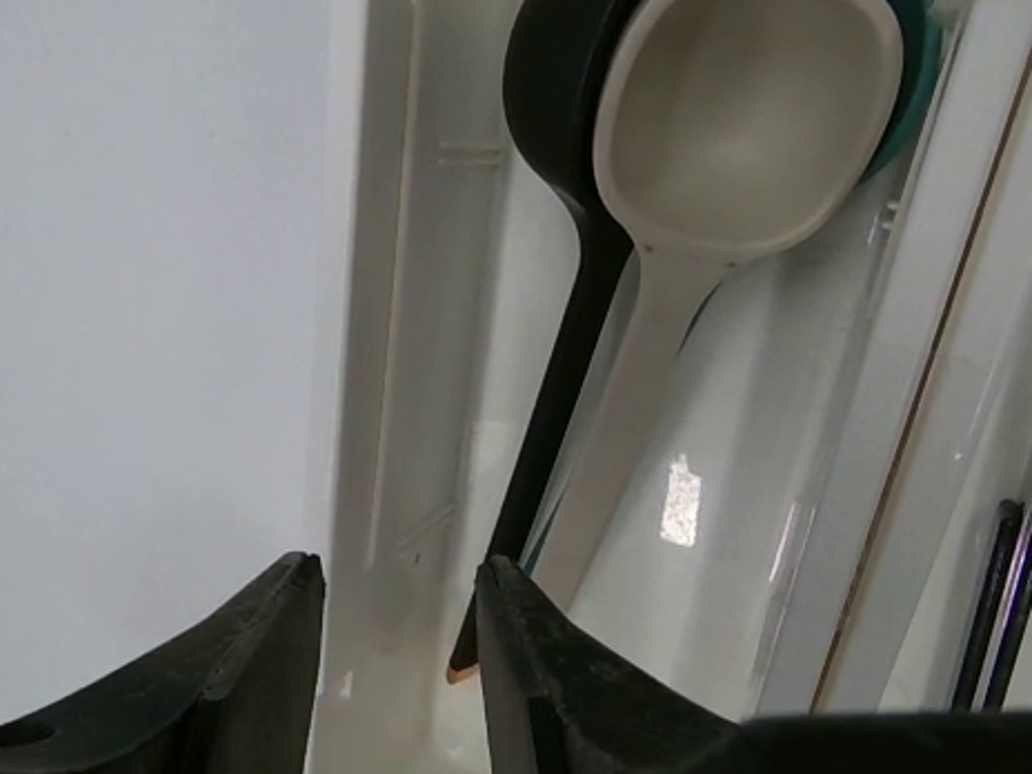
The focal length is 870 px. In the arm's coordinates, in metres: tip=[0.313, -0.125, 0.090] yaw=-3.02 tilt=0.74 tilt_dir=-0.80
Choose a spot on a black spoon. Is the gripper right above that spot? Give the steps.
Black spoon: pixel (581, 1)
Where the gripper would land: (520, 472)
Offset right in the picture ≈ 0.022 m
Offset up in the picture ≈ 0.089 m
Picture right, in the arm's axes = (cos(yaw), sin(yaw)) = (cos(-3.02), sin(-3.02)) = (-0.993, -0.121)
Picture up, in the arm's axes = (-sin(yaw), cos(yaw)) = (0.121, -0.993)
Move = offset right · picture right + offset up · picture up = 0.022 · (-0.993, -0.121) + 0.089 · (0.121, -0.993) = (-0.011, -0.091) m
New position = tip + move = (0.313, -0.125) + (-0.011, -0.091) = (0.302, -0.216) m
Distance to move = √((-0.011)² + (-0.091)²) = 0.092 m
Lined up (within 0.02 m)? 0.092 ≥ 0.02, so no
